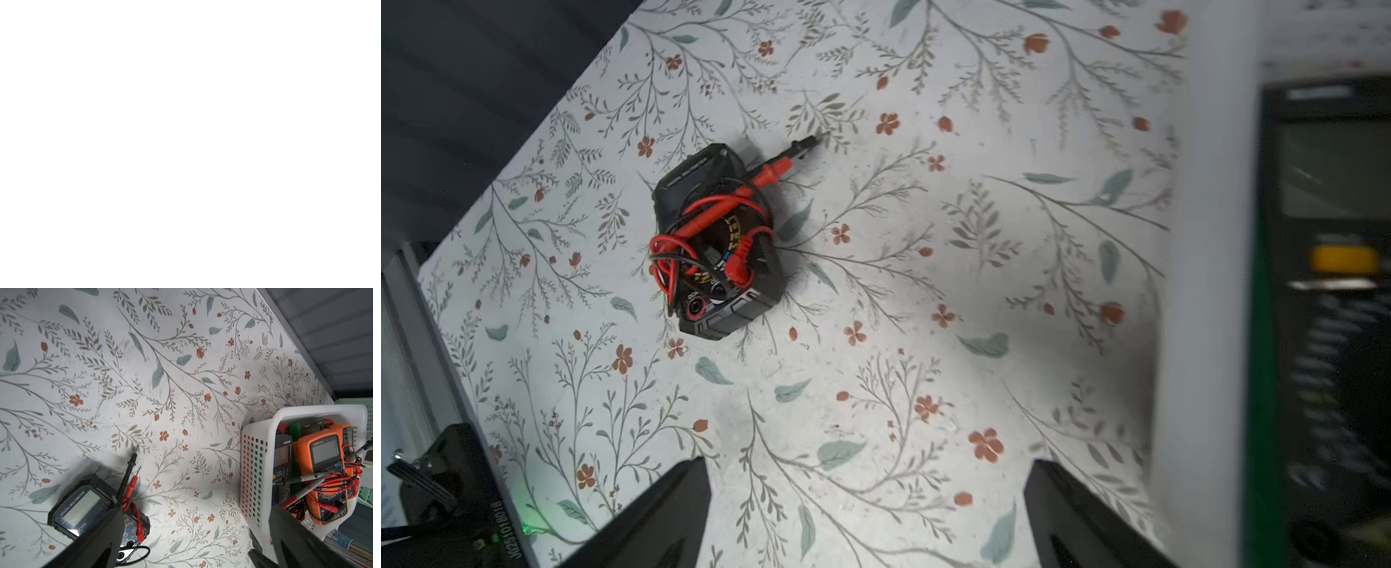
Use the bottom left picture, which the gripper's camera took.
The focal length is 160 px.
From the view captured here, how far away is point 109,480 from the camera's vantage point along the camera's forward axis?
0.24 metres

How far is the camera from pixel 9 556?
205 mm

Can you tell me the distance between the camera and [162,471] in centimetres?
27.2

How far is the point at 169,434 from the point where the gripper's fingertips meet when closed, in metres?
0.18

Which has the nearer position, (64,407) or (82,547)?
(82,547)

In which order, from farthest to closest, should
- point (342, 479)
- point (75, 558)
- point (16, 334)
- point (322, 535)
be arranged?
point (322, 535) → point (342, 479) → point (16, 334) → point (75, 558)

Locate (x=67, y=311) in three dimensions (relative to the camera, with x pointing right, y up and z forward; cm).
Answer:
(-14.6, 13.3, 20.0)

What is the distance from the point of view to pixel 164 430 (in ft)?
0.87

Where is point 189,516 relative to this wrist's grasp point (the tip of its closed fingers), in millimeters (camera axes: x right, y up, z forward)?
(1, -110, 209)

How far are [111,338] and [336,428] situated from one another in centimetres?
47.5

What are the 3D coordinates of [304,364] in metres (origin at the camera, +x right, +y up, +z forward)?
(0.314, 0.158, 0.399)

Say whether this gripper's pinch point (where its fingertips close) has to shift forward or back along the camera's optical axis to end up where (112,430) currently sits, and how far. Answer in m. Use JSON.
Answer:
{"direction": "forward", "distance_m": 0.139}

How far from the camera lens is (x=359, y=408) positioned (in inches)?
13.13

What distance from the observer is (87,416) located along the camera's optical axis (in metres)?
0.22

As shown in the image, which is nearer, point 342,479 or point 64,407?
point 64,407

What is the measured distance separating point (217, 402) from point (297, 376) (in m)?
0.26

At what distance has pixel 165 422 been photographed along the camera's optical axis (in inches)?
10.39

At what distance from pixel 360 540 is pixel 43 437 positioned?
1.02 meters

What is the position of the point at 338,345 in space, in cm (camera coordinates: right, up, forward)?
(38.1, 19.3, 37.3)

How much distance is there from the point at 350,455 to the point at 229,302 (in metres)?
0.41

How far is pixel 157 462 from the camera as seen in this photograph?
0.27 m

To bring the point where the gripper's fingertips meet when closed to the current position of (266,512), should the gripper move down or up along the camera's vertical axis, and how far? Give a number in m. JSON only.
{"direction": "down", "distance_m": 0.071}

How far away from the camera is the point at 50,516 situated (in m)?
0.19

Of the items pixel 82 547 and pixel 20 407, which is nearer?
pixel 82 547

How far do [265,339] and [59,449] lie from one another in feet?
1.37

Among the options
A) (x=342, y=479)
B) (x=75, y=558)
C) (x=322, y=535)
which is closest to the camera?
(x=75, y=558)

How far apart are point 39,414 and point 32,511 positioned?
4.53 inches
